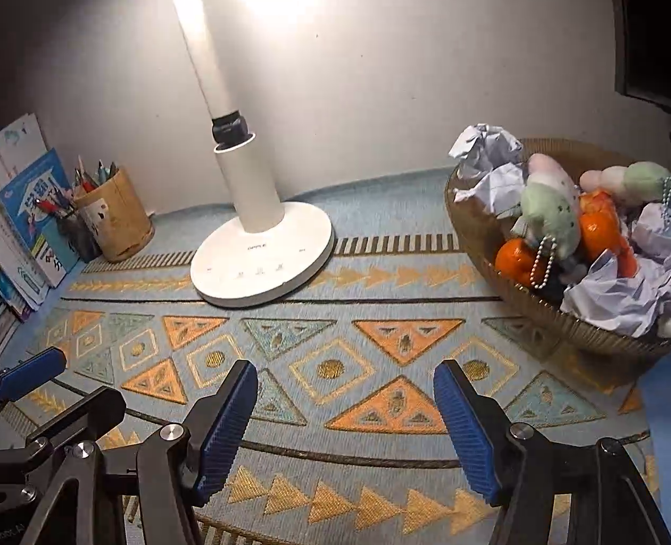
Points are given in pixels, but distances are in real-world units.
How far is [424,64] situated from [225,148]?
21.6 centimetres

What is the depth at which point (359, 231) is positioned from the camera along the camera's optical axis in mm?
339

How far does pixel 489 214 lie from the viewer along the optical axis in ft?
0.737

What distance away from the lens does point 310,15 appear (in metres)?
0.254

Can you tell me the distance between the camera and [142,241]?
16.82 inches

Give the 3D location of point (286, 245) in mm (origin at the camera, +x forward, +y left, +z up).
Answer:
(319, 48, 27)

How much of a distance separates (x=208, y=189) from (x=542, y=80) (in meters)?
0.433

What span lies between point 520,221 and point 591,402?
13.4 centimetres

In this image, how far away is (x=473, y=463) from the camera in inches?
2.82

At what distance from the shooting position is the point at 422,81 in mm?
284

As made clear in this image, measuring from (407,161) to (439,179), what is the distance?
1.68 inches

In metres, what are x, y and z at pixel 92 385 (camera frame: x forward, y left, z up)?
(0.250, 0.246, -0.112)

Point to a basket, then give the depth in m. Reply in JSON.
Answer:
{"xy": [578, 324], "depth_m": 0.127}

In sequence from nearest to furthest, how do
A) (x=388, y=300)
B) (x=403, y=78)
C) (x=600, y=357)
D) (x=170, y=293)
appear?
(x=600, y=357), (x=388, y=300), (x=403, y=78), (x=170, y=293)

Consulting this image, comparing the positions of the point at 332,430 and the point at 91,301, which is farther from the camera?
the point at 91,301

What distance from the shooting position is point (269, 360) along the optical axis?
240mm

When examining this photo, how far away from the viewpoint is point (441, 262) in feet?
0.921

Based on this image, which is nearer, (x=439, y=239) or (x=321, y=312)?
(x=321, y=312)
